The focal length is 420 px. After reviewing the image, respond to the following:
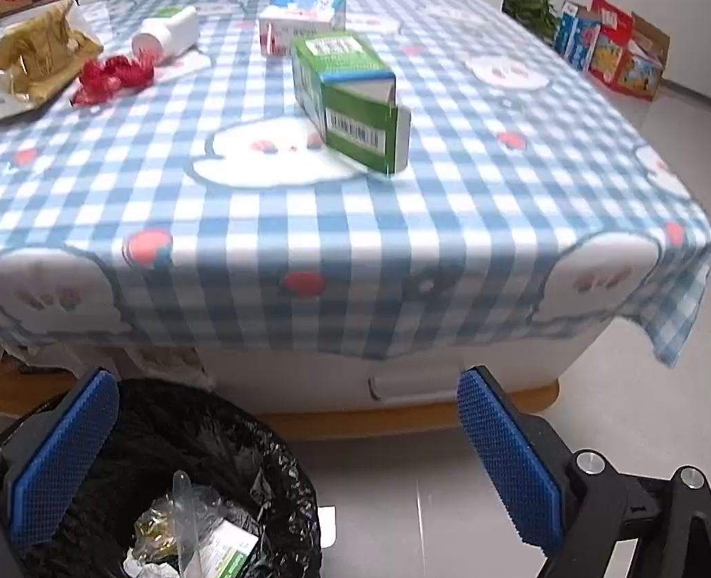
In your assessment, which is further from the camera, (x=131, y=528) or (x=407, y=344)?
(x=131, y=528)

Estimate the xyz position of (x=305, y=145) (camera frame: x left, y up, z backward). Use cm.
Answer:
(3.0, 8.9, -25.2)

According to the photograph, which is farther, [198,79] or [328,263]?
[198,79]

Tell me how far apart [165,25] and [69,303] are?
0.877ft

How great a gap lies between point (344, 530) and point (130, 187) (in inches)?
20.36

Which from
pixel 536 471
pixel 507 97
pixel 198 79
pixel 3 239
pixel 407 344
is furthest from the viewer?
pixel 507 97

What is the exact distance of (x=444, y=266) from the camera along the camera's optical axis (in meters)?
0.215

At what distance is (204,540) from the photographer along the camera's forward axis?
1.506 ft

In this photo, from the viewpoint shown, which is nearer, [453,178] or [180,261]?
[180,261]

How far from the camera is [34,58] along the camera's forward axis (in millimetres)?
265

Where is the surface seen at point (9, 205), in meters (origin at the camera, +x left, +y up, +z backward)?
(0.216, 0.049, -0.197)

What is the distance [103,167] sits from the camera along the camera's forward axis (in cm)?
22.6

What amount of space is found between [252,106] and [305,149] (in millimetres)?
70

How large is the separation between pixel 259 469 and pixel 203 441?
0.293 feet

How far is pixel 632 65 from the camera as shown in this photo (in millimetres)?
1525

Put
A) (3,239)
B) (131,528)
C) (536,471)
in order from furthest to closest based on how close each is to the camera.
(131,528) > (3,239) > (536,471)

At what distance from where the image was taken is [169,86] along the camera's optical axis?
0.296m

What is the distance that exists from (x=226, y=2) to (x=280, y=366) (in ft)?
1.569

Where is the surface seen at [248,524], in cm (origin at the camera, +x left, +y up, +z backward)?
(13.2, -32.3, -49.7)

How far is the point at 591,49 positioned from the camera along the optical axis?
1.645 meters

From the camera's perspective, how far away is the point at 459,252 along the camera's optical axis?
0.701 feet

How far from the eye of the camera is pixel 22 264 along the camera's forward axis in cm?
17.9

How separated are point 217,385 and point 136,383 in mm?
77
